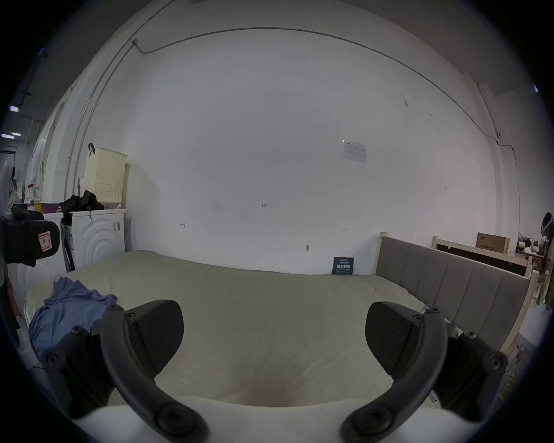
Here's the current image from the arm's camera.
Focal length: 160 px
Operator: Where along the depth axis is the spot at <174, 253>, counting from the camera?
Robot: Approx. 116.9cm
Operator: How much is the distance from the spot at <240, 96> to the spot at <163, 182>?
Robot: Approx. 96.5cm
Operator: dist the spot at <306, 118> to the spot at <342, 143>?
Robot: Approx. 34.8cm
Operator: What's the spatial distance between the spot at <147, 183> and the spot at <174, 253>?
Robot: Approx. 66.3cm
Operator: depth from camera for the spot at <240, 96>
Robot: Approx. 108.9cm
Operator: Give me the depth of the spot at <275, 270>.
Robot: Approx. 119.8cm
